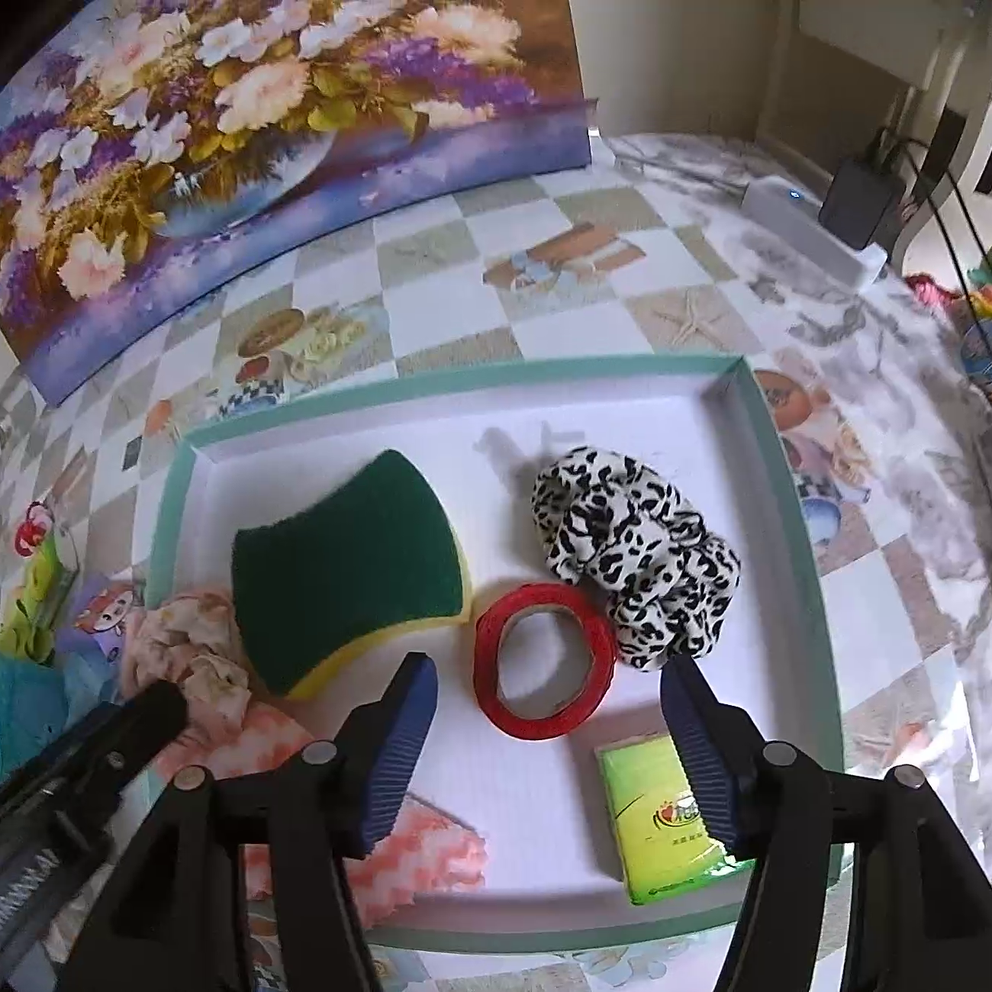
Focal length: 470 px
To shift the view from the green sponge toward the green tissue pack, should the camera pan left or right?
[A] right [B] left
A
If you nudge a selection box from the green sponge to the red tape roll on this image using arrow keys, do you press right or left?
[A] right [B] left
A
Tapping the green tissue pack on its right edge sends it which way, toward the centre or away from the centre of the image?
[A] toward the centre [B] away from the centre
A
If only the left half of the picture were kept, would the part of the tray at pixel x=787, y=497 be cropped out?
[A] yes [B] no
A
